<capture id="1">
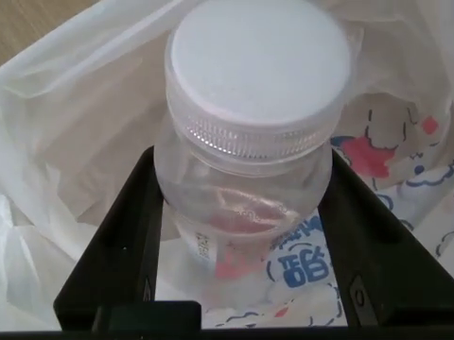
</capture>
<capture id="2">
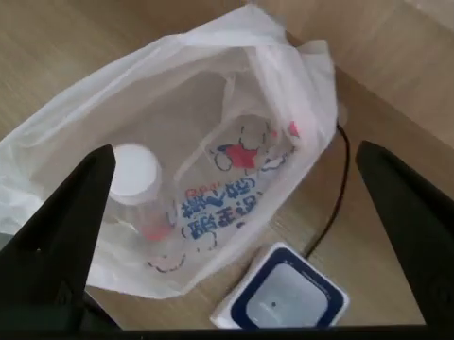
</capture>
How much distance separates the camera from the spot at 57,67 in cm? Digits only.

40.7

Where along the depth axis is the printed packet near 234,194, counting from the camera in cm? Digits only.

40.5

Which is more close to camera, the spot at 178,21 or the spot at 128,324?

spot at 128,324

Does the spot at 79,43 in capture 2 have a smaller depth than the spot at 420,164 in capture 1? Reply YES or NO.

NO

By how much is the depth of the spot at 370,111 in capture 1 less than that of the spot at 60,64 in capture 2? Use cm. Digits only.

12.0

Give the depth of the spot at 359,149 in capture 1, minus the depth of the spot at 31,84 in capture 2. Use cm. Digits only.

-11.8

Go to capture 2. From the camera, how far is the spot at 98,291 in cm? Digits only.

33.4

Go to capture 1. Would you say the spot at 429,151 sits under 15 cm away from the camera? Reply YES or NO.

NO

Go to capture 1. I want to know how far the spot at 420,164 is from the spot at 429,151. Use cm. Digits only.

1.4

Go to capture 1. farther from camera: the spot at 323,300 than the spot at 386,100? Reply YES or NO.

NO

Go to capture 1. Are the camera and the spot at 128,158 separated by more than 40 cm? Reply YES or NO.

NO

